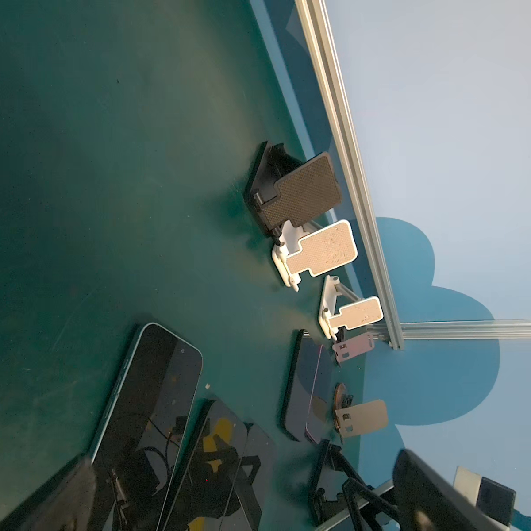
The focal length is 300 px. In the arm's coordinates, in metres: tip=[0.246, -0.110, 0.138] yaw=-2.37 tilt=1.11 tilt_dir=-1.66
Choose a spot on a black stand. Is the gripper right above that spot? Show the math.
Black stand: pixel (303, 193)
Where the gripper would land: (45, 412)
Error right in the picture ≈ 0.218 m
Error up in the picture ≈ 0.188 m
Picture right, in the arm's axes = (cos(yaw), sin(yaw)) = (cos(-2.37), sin(-2.37)) = (-0.717, -0.697)
Picture up, in the arm's axes = (-sin(yaw), cos(yaw)) = (0.697, -0.717)
Move = error right × picture right + error up × picture up = 0.218 × (-0.717, -0.697) + 0.188 × (0.697, -0.717) = (-0.025, -0.287) m
Target = tip + move = (0.246, -0.110) + (-0.025, -0.287) = (0.221, -0.397) m
Distance to move = √((-0.025)² + (-0.287)²) = 0.288 m
Lined up (within 0.02 m)? 0.288 ≥ 0.02, so no
